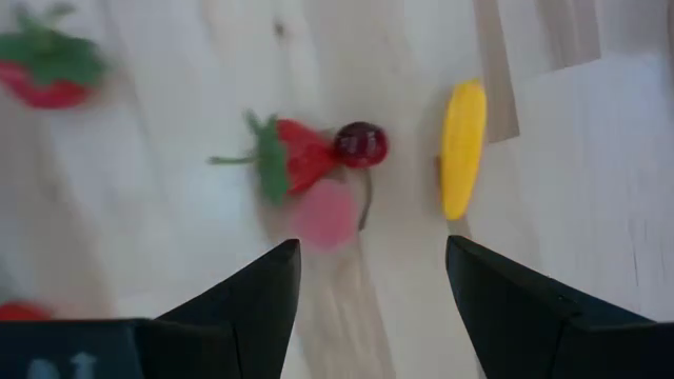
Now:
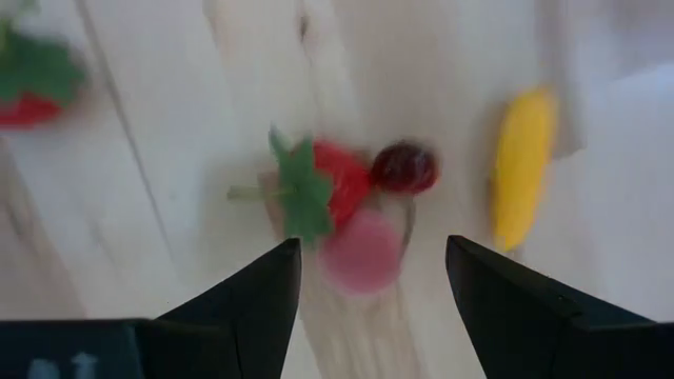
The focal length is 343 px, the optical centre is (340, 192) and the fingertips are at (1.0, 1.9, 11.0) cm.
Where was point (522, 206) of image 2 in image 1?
[461, 180]
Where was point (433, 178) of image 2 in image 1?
[384, 153]
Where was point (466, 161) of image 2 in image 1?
[416, 141]
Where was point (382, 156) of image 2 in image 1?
[340, 134]
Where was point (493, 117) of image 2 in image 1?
[438, 105]
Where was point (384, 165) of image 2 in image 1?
[342, 142]
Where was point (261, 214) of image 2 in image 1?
[240, 181]
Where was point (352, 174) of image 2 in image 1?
[312, 148]
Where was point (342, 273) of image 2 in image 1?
[306, 233]
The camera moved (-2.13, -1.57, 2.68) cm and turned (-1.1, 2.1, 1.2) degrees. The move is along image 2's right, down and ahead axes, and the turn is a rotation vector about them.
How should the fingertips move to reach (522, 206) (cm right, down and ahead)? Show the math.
Same point in image 1: (461, 180)
Lens distortion: small
Corrected for the turn = (461, 180) rotated by (1.1, -2.1, -1.2) degrees = (447, 171)
Disparity in x = 447 - 522 = -75 px
Pixels from centre = 447 - 340 = 107 px
Depth = (focal length × move right - pixels from centre × move ahead) / disparity = (343 × (-2.13) - 107 × 2.68) / (-75) = (-730.59 - 286.76) / (-75) = -1017.35 / (-75) = 13.6 cm
Right of the camera = (x - centre x) × depth / focal length = (522 - 340) × 13.6 / 343 = 7.2 cm
Down from the camera = (y - centre y) × depth / focal length = (206 - 192) × 13.6 / 343 = 0.6 cm
Offset = (right, down, depth) - fingertips = (7.2, 0.6, 13.6) - (1.0, 1.9, 11.0) = (6.2, -1.3, 2.6) cm
Between the fingers? no
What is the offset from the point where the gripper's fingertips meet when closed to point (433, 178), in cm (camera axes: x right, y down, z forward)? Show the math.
Same point in image 1: (384, 153)
Lens distortion: small
Corrected for the turn = (384, 153) rotated by (1.1, -2.1, -1.2) degrees = (370, 146)
Disparity in x = 370 - 433 = -63 px
Pixels from centre = 370 - 340 = 30 px
Depth = (focal length × move right - pixels from centre × move ahead) / disparity = (343 × (-2.13) - 30 × 2.68) / (-63) = (-730.59 - 80.4) / (-63) = -810.99 / (-63) = 12.9 cm
Right of the camera = (x - centre x) × depth / focal length = (433 - 340) × 12.9 / 343 = 3.5 cm
Down from the camera = (y - centre y) × depth / focal length = (178 - 192) × 12.9 / 343 = -0.5 cm
Offset = (right, down, depth) - fingertips = (3.5, -0.5, 12.9) - (1.0, 1.9, 11.0) = (2.5, -2.4, 1.9) cm
Between the fingers? no
